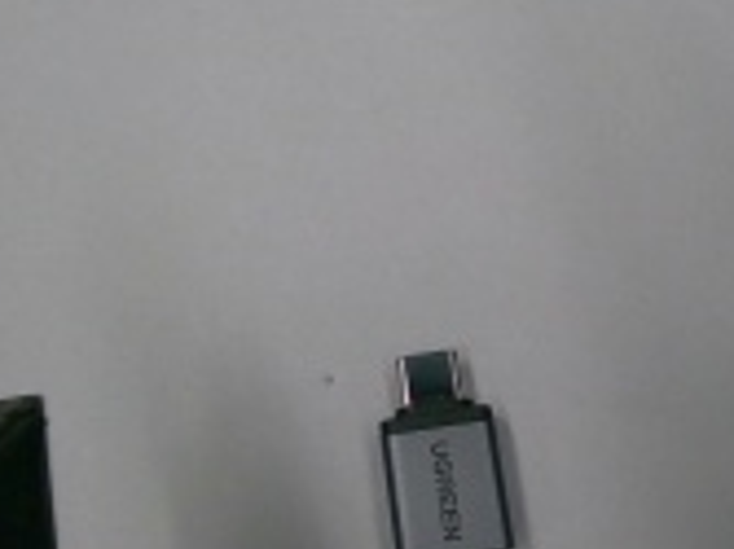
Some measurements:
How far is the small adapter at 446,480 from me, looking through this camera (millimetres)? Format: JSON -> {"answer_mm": 116}
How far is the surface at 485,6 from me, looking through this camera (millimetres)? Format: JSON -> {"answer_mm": 145}
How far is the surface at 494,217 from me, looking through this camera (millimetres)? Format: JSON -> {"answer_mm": 134}
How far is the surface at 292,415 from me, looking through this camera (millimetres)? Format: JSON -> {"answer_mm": 127}
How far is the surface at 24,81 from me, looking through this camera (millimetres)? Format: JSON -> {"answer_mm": 148}
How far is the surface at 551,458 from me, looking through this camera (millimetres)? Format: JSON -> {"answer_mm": 122}
